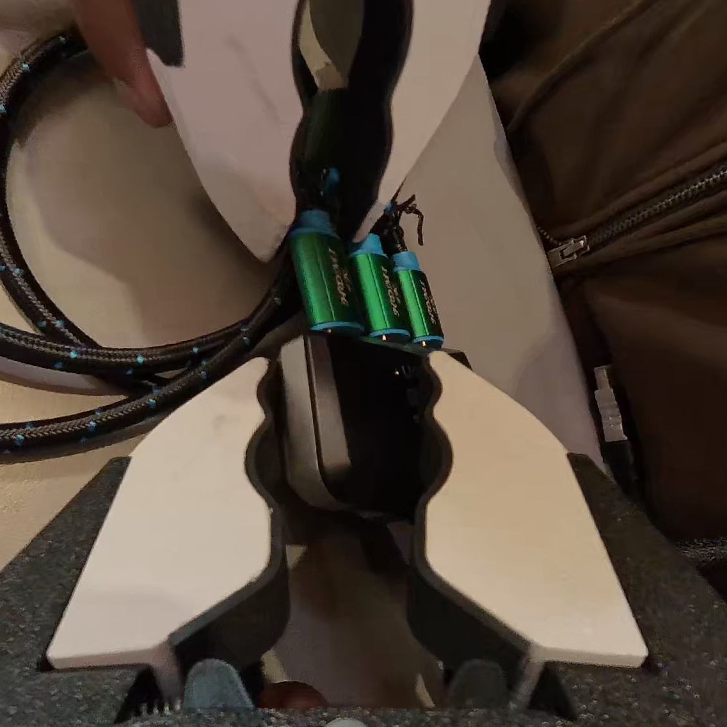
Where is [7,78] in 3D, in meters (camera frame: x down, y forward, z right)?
(-0.069, 0.129, -0.088)

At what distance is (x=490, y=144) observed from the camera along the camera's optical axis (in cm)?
26.7

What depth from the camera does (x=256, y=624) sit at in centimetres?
6.9

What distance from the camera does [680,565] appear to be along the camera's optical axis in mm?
72

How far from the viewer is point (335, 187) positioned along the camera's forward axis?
0.147 meters

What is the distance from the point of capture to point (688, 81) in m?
0.194

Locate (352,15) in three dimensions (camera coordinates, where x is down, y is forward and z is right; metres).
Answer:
(-0.086, 0.136, -0.003)

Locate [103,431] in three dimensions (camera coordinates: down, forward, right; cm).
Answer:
(1.6, 11.8, -6.1)

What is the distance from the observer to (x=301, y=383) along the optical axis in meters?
0.113

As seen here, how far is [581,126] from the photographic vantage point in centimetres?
23.1

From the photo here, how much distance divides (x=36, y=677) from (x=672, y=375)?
22.6 cm

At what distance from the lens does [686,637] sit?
0.205ft

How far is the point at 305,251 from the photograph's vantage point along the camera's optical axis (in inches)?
5.21
